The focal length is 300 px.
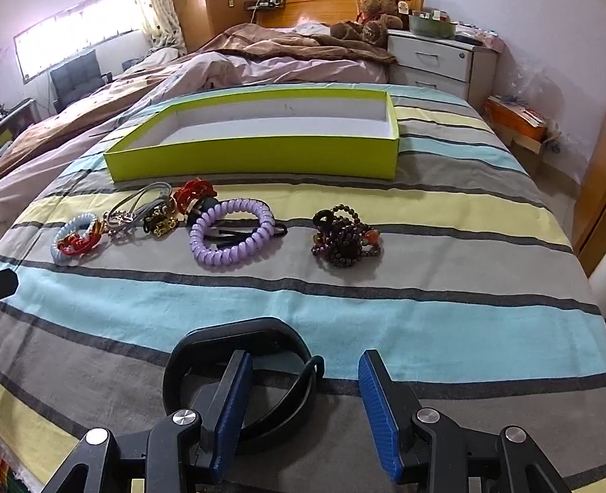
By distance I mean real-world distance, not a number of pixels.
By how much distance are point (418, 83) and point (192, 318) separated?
1.363 meters

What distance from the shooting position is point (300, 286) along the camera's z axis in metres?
0.155

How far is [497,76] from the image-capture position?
3.620ft

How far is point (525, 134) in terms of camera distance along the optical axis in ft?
3.428

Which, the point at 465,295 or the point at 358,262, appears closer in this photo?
the point at 465,295

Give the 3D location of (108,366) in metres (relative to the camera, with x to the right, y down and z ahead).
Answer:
(-0.100, 0.058, 0.123)

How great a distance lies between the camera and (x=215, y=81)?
83.0 centimetres

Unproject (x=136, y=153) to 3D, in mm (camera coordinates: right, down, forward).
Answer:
(-153, -91, 244)

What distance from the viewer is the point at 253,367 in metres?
0.122

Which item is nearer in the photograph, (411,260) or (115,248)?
(411,260)

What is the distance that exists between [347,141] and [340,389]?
0.541 feet

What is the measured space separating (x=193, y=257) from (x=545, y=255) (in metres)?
0.233

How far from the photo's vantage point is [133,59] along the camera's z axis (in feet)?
7.114

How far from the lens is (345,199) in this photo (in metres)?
0.210

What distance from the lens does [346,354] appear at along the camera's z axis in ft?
0.409

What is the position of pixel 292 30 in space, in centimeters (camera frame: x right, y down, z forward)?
(-6.9, -145.5, 165.6)

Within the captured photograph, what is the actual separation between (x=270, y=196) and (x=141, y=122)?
1.237 feet

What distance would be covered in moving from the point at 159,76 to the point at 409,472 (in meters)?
1.690

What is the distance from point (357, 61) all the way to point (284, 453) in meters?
1.337

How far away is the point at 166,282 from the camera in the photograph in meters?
0.164

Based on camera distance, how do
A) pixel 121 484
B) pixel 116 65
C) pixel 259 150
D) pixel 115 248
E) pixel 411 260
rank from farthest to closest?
pixel 116 65, pixel 259 150, pixel 115 248, pixel 411 260, pixel 121 484

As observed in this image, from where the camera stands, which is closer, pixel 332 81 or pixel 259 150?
pixel 259 150

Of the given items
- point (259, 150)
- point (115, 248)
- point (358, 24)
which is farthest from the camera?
point (358, 24)
